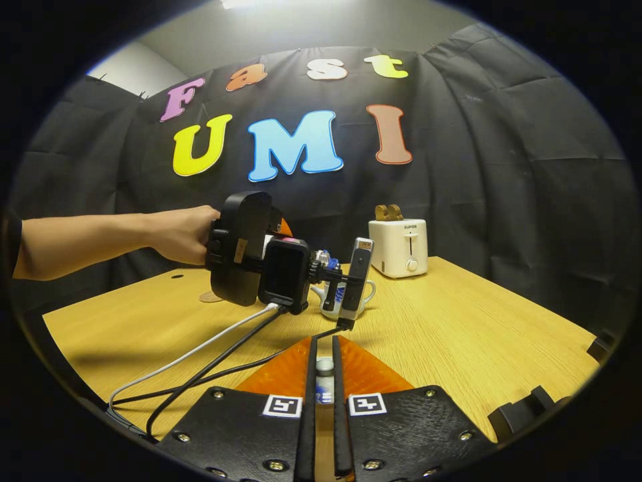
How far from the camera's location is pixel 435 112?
2.161ft

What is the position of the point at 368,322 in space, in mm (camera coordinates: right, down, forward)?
(77, 148, 315)

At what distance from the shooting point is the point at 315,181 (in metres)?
0.731

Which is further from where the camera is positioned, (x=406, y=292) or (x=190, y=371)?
(x=406, y=292)

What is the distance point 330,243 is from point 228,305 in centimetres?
44.0

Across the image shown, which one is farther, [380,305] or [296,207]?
[296,207]

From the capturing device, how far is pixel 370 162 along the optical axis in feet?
2.362

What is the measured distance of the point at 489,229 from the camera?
1.900ft

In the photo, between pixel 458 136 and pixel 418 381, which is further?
pixel 458 136

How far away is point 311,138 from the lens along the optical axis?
71.6 cm

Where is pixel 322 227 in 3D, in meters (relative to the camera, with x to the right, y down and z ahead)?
(0.004, -0.052, 0.751)

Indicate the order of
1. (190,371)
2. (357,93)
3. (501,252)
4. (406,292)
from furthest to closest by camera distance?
(357,93)
(501,252)
(406,292)
(190,371)

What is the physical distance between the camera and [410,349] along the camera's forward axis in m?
0.219

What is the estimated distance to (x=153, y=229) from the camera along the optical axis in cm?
17.6

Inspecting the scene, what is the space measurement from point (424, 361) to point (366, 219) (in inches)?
23.91

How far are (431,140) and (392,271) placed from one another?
2.115 feet

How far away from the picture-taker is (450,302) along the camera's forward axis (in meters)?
0.329

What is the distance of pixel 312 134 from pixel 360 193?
317mm

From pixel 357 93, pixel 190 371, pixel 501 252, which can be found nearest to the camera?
pixel 190 371

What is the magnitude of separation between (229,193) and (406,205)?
66.4 centimetres

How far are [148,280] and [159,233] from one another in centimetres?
78.1

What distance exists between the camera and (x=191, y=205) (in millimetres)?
755

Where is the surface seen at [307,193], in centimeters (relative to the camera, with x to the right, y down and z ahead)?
(-4.6, -18.9, 73.7)
